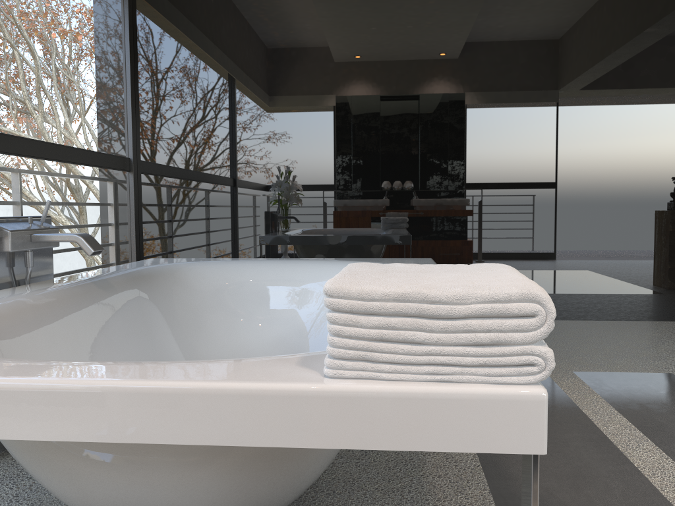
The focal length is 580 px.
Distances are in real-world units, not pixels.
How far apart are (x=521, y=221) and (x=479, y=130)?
0.65 metres

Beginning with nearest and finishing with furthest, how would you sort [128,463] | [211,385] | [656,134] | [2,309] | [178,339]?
1. [211,385]
2. [128,463]
3. [2,309]
4. [178,339]
5. [656,134]

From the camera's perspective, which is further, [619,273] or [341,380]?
[619,273]

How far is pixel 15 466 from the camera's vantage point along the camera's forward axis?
1.68m

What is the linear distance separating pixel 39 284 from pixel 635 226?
3.40 meters

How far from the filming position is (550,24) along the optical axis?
3.67m

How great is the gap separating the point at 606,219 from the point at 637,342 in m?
0.90

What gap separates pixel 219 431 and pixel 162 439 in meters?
0.08

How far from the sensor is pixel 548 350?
74cm

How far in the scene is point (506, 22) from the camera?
370 cm

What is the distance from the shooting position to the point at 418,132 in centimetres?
379

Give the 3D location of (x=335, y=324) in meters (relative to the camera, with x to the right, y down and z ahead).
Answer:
(0.00, 0.10, 0.78)

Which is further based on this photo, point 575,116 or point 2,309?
point 575,116

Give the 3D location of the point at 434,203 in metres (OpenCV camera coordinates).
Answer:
(0.63, -0.29, 3.81)

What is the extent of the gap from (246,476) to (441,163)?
9.86 feet

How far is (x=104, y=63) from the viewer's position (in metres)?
7.29

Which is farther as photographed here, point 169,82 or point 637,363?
point 169,82

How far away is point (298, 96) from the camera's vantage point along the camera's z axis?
3839 millimetres

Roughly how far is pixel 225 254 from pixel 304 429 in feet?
10.8

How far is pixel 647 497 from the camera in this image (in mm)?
1474

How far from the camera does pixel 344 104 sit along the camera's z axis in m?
3.82

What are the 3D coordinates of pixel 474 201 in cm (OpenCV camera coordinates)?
(89, -30, 378)

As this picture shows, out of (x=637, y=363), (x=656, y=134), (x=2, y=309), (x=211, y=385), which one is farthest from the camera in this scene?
(x=656, y=134)
